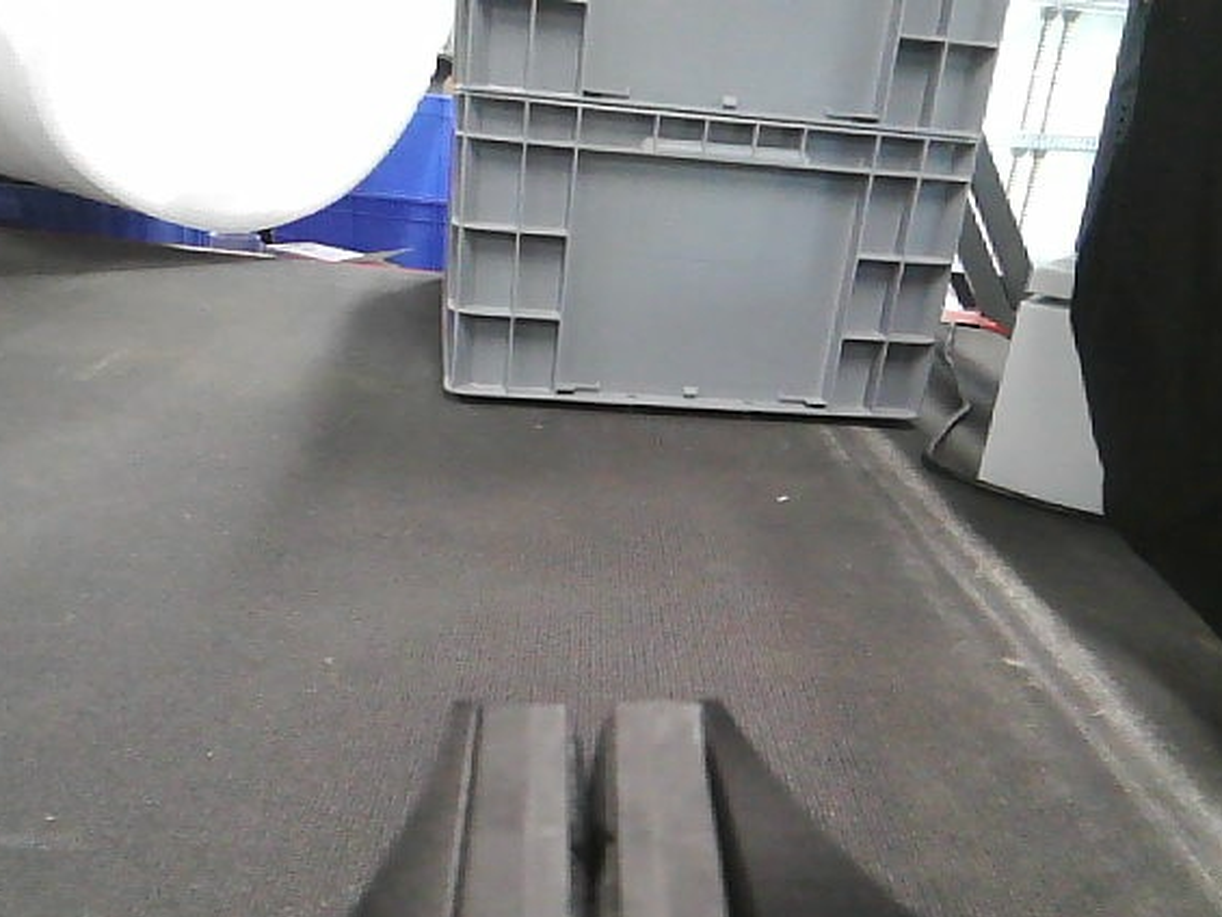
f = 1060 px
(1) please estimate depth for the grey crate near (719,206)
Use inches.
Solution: 32.5
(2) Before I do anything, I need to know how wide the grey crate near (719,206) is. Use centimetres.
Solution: 22.3
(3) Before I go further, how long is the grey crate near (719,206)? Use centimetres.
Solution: 39.1
